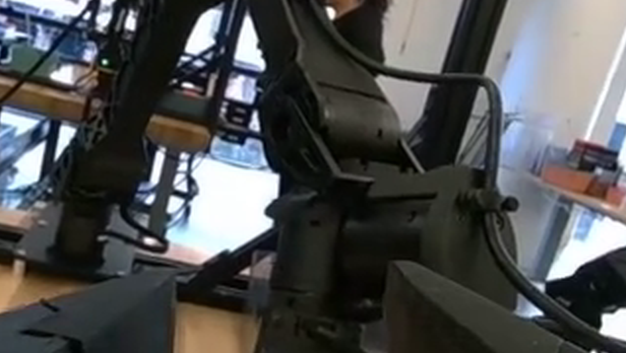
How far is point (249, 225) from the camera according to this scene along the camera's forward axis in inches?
133.84

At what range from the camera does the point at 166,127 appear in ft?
6.315

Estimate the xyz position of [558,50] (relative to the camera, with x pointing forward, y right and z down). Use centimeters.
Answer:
(431.2, 153.3, -80.1)

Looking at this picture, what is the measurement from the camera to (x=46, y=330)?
6.4 cm

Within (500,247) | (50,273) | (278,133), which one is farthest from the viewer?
(50,273)

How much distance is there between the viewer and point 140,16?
570 mm

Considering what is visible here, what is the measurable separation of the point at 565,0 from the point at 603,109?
28.86 inches

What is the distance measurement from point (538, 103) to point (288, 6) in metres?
4.214

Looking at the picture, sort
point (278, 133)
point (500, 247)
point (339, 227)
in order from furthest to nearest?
point (278, 133) → point (339, 227) → point (500, 247)

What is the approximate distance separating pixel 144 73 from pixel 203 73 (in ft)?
5.535

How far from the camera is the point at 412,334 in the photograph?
0.093 meters

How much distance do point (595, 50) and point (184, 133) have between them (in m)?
3.153

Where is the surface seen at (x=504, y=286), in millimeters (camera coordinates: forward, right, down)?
(309, 87, 51)

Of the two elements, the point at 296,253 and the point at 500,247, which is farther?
the point at 296,253

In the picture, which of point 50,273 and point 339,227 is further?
point 50,273

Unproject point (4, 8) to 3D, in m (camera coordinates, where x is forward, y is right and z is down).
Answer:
(3.731, -1.911, -1.043)

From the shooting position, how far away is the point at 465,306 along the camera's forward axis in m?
0.089

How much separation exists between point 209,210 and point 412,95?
131.5 centimetres

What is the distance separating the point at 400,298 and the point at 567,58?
4.524 m

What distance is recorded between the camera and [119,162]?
0.640 m

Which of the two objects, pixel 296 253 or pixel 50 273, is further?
pixel 50 273

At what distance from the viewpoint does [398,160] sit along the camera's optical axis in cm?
37.9

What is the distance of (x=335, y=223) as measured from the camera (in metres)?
0.341
